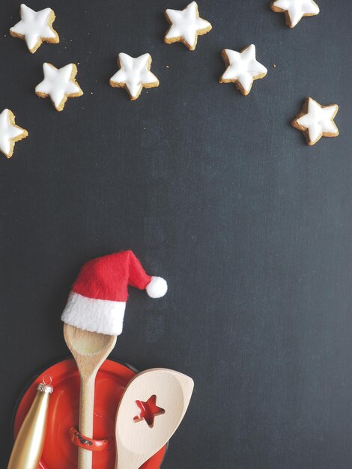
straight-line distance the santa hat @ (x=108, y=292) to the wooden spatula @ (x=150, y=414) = 0.138 meters.
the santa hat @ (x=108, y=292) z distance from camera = 0.710 meters.
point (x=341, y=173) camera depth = 0.749 meters.
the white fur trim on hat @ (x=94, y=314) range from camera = 0.710 meters.
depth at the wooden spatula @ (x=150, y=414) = 0.733 meters.
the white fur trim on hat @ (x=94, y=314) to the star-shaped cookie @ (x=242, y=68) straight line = 0.296 meters.
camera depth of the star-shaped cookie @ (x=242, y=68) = 0.732 meters.
